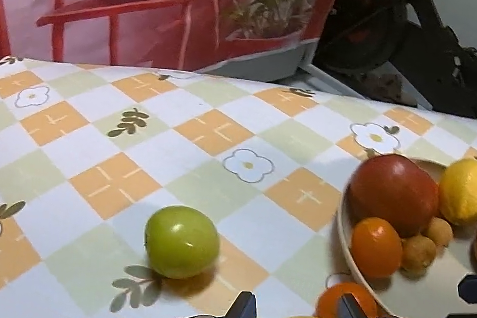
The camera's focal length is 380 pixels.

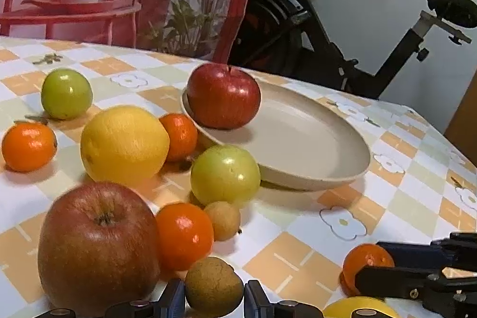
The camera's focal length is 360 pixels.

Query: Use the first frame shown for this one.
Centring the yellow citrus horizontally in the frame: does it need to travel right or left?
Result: Left.
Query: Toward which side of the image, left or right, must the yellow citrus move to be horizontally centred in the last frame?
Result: Right.
